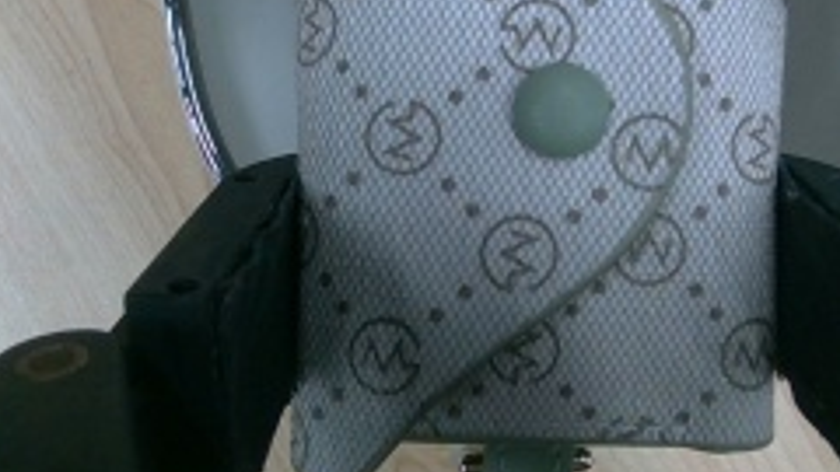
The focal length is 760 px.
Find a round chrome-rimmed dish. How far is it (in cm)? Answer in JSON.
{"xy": [173, 1], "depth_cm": 12.3}
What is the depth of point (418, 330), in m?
0.086
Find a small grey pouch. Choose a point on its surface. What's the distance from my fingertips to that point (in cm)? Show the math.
Where the fingertips would meet: pixel (531, 201), depth ≈ 11.2 cm
Small grey pouch: pixel (537, 127), depth ≈ 8.4 cm
Forward = object depth − fingertip depth = 8.4 − 11.2 = -2.8 cm
Right of the fingertips ≈ -0.2 cm
Down from the fingertips ≈ -1.0 cm
Total distance = √(forward² + right² + down²) = √((-2.8)² + (-0.2)² + (-1.0)²) = 3.0 cm
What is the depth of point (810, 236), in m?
0.083
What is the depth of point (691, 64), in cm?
8.4
